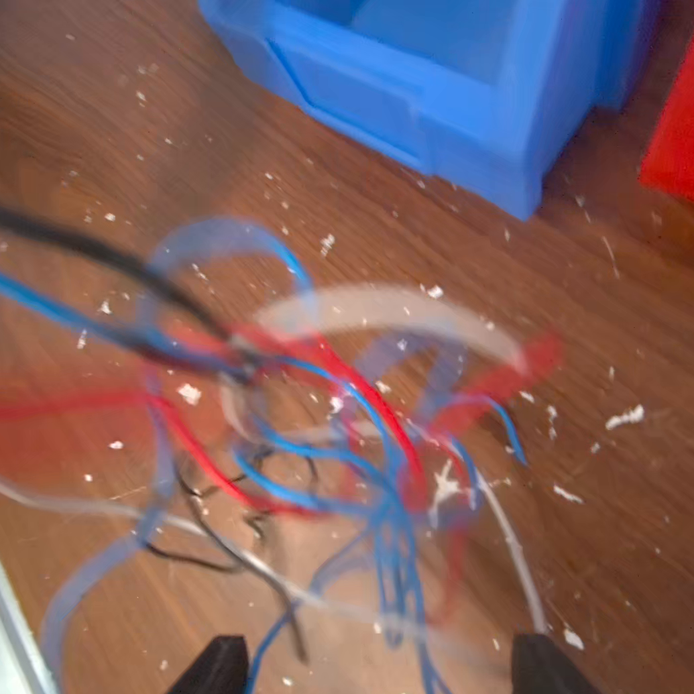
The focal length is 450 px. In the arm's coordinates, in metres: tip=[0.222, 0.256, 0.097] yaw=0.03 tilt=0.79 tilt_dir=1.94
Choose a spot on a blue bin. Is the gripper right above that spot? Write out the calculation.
Blue bin: at (462, 85)
Where the gripper would land: (429, 611)
Offset right in the image ~ 0.028 m
Offset up in the image ~ 0.151 m
Image right, in the arm's axes = (cos(yaw), sin(yaw)) = (cos(0.03), sin(0.03)) = (1.000, 0.030)
Image up, in the arm's axes = (-sin(yaw), cos(yaw)) = (-0.030, 1.000)
Move = offset right * image right + offset up * image up = 0.028 * (1.000, 0.030) + 0.151 * (-0.030, 1.000) = (0.023, 0.152) m
New position = tip + move = (0.222, 0.256) + (0.023, 0.152) = (0.245, 0.408) m
Distance to move = sqrt(0.023**2 + 0.152**2) = 0.154 m
Lined up (within 0.02 m)? 0.154 >= 0.02, so no
